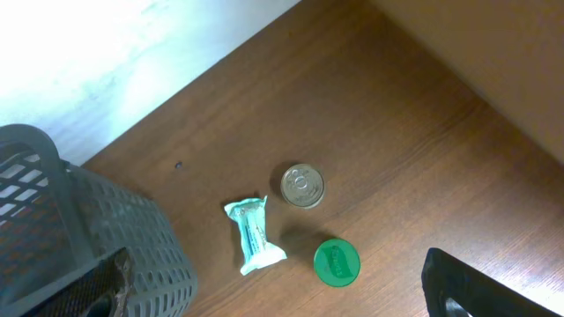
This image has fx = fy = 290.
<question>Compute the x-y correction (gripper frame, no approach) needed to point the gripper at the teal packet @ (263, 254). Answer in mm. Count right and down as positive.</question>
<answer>(-28, 258)</answer>
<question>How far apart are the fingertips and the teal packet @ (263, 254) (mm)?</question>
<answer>381</answer>
